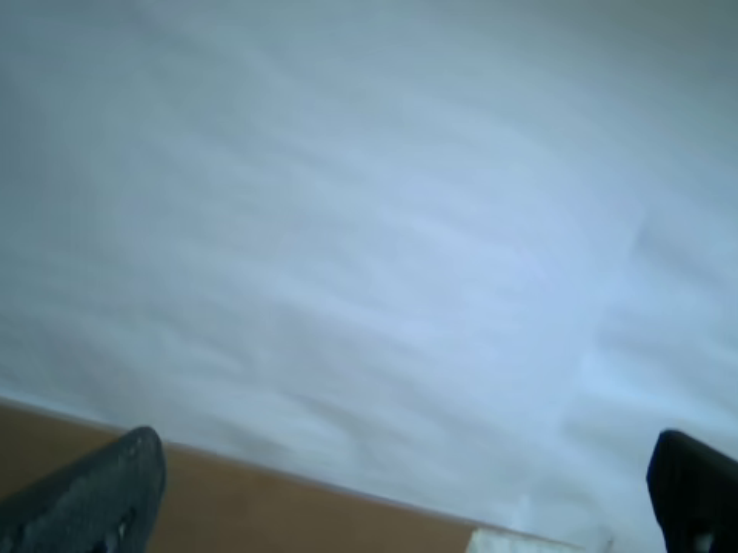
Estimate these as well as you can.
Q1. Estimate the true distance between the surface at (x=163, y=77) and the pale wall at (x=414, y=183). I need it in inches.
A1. 12.2 in

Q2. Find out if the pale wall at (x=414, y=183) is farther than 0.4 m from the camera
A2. yep

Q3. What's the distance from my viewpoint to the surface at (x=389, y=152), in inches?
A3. 23.3 in

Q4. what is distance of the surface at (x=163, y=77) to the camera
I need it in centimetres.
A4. 58.3 cm

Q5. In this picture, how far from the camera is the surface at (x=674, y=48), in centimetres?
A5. 56.5 cm

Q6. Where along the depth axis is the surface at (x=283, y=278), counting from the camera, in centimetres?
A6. 61.7 cm

